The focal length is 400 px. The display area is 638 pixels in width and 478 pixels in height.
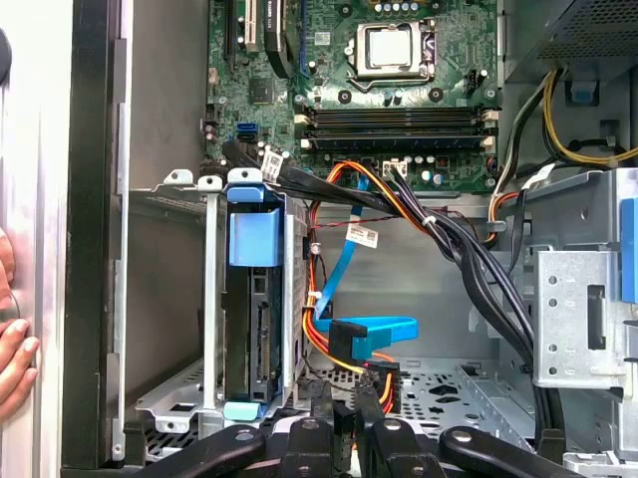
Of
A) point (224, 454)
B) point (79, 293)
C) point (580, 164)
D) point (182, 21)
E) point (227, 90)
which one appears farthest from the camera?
point (227, 90)

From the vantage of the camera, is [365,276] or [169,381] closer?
[169,381]

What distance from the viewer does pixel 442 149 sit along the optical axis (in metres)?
0.320

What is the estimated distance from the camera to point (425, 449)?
105 mm

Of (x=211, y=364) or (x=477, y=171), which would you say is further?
(x=477, y=171)

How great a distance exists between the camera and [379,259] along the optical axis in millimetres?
344

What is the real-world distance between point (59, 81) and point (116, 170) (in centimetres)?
27.0

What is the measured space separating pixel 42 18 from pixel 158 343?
347mm

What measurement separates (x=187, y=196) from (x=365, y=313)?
0.612 ft

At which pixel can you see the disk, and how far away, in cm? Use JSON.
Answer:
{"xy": [253, 318], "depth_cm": 19.7}

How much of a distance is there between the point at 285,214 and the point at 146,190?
2.81 inches

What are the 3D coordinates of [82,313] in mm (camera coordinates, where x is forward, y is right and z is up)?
(182, -110, -32)

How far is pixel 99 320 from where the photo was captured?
0.182 metres

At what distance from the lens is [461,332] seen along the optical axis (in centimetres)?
33.5

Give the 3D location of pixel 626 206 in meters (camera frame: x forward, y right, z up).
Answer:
(0.168, 0.133, 0.016)

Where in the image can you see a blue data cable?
(372, 334)

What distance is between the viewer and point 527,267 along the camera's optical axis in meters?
0.262

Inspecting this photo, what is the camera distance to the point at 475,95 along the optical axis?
320 millimetres

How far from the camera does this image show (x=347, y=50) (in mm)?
329

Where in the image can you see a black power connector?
(380,383)
